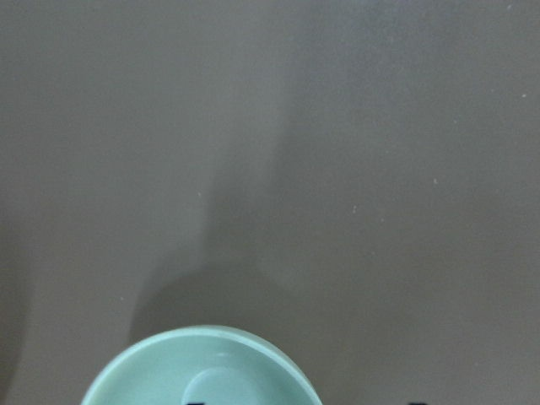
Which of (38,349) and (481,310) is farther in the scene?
(38,349)

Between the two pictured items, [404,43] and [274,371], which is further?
[404,43]

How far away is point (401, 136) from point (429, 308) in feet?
0.345

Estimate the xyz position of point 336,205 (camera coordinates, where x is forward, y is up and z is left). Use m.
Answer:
(0.241, -0.003, -0.040)

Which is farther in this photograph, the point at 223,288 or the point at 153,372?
the point at 223,288

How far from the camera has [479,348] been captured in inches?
9.06

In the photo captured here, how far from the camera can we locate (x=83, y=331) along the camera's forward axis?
25.4 centimetres

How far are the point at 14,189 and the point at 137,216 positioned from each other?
3.47 inches

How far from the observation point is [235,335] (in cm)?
20.3

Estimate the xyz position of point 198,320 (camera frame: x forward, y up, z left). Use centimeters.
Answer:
(24.6, -7.5, 4.6)

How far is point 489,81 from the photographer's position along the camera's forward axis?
235 mm

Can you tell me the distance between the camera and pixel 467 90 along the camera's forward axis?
0.236 m

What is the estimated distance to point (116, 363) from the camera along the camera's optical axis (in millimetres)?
198

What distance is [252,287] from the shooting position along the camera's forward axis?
0.244 m

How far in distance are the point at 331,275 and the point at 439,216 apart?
7.4 centimetres

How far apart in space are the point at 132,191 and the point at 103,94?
6.7cm

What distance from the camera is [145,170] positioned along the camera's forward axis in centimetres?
25.3

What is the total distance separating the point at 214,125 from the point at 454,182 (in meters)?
0.152

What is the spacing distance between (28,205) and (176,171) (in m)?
0.104

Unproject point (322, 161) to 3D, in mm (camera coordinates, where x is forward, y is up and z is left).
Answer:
(243, 25, -32)

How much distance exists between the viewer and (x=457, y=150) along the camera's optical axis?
235mm
